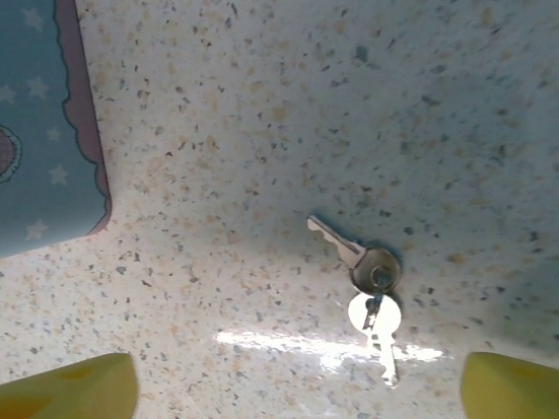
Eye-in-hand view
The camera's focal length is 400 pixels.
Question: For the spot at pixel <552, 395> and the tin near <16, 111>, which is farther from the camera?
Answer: tin near <16, 111>

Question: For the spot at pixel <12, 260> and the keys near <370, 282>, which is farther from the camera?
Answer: spot at pixel <12, 260>

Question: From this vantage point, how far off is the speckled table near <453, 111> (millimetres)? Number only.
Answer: 96

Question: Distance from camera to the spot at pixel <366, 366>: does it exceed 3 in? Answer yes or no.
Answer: Yes.

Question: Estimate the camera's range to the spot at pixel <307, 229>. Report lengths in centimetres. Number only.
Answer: 11.6

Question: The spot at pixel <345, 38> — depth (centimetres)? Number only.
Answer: 10.3

